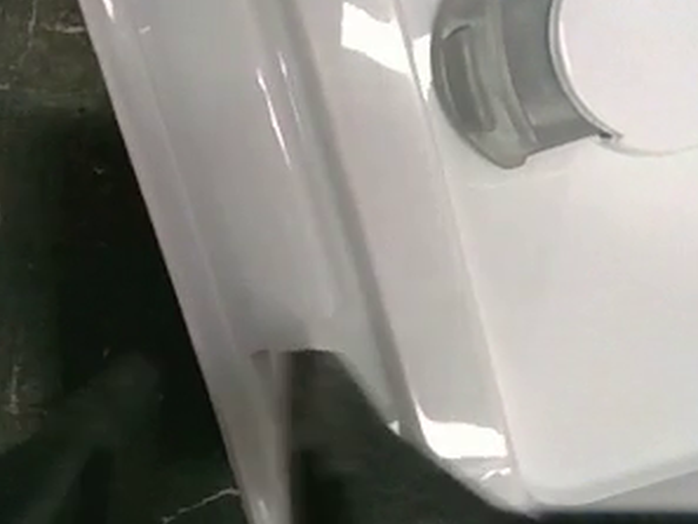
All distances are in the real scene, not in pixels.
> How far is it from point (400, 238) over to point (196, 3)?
Roughly 4.7 centimetres in a straight line.
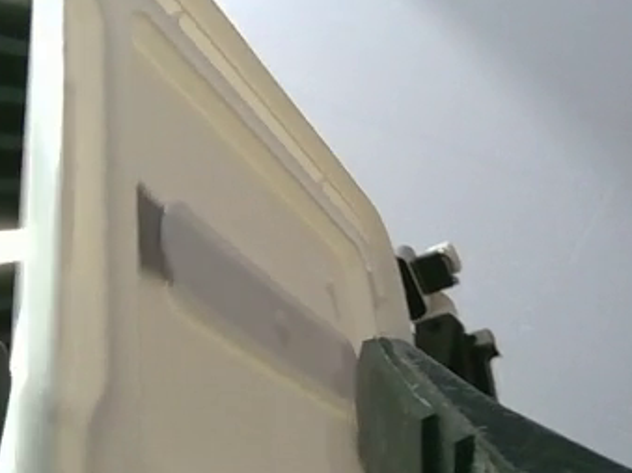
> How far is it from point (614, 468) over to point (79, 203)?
Roughly 11.7 centimetres in a straight line.
